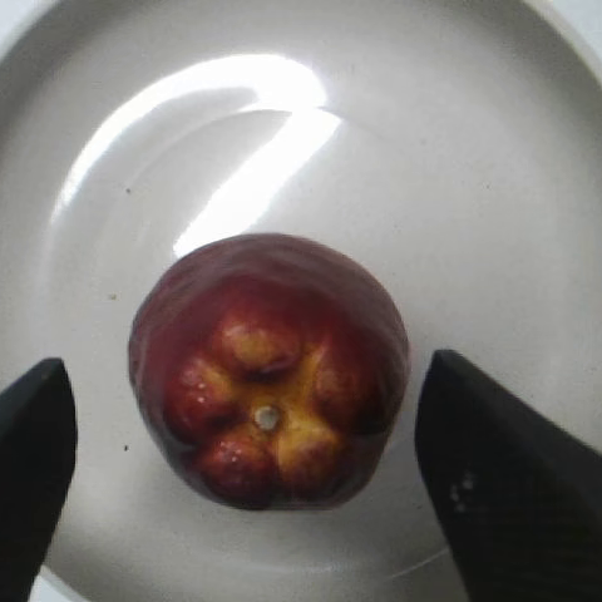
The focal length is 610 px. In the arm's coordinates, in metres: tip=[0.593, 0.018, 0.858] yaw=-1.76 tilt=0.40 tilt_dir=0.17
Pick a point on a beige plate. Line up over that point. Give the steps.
Beige plate: pixel (503, 188)
Going straight down, the gripper lands at: (274, 355)
Gap right in the picture ~ 0.062 m
Gap up in the picture ~ 0.047 m
Picture right, in the arm's axes = (cos(yaw), sin(yaw)) = (cos(-1.76), sin(-1.76)) = (-0.188, -0.982)
Picture up, in the arm's axes = (-sin(yaw), cos(yaw)) = (0.982, -0.188)
Move = gap right * picture right + gap up * picture up = 0.062 * (-0.188, -0.982) + 0.047 * (0.982, -0.188) = (0.034, -0.070) m
Target = tip + move = (0.593, 0.018) + (0.034, -0.070) = (0.627, -0.052) m
Length of the move = sqrt(0.034**2 + (-0.070)**2) = 0.078 m
Already lined up (within 0.02 m)? 0.078 >= 0.02, so no
